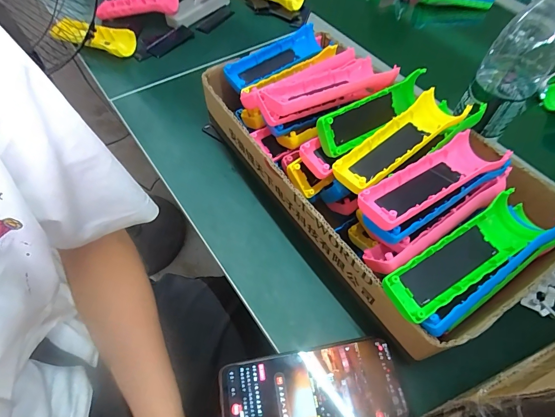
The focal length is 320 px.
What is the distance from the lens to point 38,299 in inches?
10.94

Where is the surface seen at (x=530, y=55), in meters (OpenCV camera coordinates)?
(0.273, -0.163, 0.351)

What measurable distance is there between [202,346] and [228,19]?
25.10 inches

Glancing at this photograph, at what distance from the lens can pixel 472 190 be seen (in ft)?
0.999

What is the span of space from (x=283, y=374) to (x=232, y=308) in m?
0.155

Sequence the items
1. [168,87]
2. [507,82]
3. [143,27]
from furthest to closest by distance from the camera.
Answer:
[143,27] > [168,87] > [507,82]

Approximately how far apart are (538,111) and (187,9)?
68.5 centimetres

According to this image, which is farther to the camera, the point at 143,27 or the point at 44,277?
the point at 143,27

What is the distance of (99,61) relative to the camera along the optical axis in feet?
1.935

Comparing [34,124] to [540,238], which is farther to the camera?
[540,238]

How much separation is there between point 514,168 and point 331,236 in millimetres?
217

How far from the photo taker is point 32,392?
0.279 meters

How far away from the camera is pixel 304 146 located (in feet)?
1.077

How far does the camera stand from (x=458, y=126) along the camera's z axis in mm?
329

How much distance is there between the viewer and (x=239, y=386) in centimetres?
28.1

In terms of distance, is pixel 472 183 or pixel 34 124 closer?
pixel 34 124

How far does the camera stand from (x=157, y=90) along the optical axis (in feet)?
1.829

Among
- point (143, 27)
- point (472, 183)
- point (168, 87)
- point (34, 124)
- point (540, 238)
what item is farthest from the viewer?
point (143, 27)

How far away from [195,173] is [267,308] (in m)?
0.233

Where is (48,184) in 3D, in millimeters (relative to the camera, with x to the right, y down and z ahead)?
(-174, -17, 252)

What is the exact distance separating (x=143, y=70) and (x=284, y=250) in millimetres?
426

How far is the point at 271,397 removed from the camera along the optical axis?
0.902 ft

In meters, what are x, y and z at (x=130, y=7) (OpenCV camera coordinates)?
(-0.279, -0.380, 0.655)
